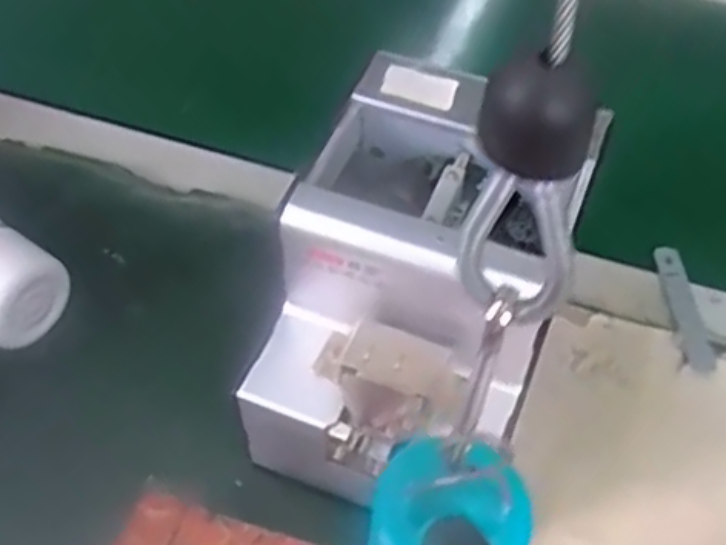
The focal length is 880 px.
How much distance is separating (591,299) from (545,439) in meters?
0.108

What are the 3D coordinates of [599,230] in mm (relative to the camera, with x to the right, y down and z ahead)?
(215, -39, 808)

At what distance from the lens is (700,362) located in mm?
496

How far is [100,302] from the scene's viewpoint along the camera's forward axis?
525mm

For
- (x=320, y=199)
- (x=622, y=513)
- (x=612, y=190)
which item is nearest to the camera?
(x=320, y=199)

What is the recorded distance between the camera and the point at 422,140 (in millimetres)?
425

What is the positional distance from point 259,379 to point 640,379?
22.2cm

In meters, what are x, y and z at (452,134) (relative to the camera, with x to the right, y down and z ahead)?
(0.043, -0.066, 0.423)

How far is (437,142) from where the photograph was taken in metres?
0.426

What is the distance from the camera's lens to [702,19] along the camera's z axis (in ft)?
2.302

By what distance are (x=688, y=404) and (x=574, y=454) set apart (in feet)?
0.240

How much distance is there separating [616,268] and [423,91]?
185 millimetres

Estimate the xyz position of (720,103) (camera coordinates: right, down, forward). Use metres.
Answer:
(0.303, -0.143, 0.754)

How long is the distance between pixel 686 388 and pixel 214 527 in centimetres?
26.9

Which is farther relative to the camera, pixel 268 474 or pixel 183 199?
pixel 183 199

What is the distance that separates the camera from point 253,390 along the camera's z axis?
0.411 meters

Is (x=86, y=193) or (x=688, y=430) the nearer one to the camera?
(x=688, y=430)

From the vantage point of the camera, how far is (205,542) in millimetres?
402

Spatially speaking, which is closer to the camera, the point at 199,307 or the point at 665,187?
the point at 199,307

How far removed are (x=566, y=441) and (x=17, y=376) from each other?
0.307 m

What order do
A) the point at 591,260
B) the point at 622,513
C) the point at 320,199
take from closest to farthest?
1. the point at 320,199
2. the point at 622,513
3. the point at 591,260

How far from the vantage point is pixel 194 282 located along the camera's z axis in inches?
21.53

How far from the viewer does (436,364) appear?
39.9cm
